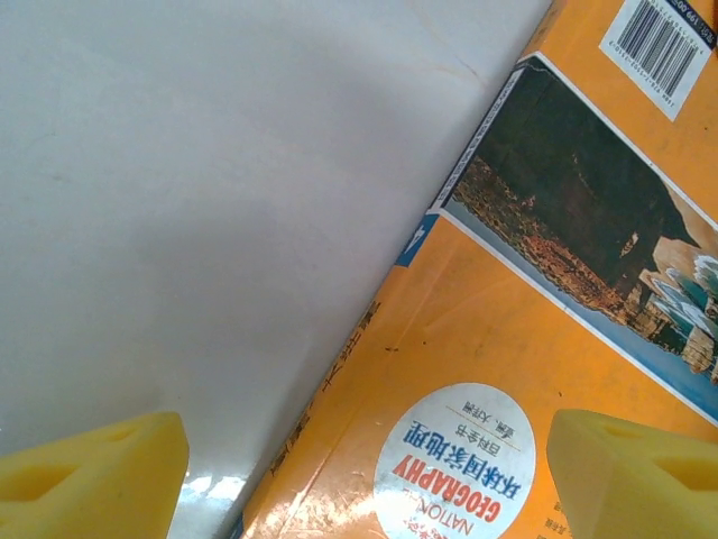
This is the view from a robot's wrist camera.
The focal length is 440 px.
### Say the depth of point column 542, row 63. [cm] Round it. Leave out the unit.
12

### How far is point column 340, row 121 from me, looking through this camera in cm? Round it. Leave out the unit.
11

### How far away from the viewer does point column 463, row 165 sit in cm? Round it. Leave out the unit.
12

### depth of the orange geography magazine at column 471, row 359
[cm] Round it. Leave out the unit.
12

### Quick one: depth of point column 356, row 265 in cm? Round it. Leave out the unit.
12

### depth from camera for point column 627, row 109
[cm] Round it. Leave out the unit.
13

### the depth at point column 154, row 243 in cm? Round it. Leave out the unit.
10

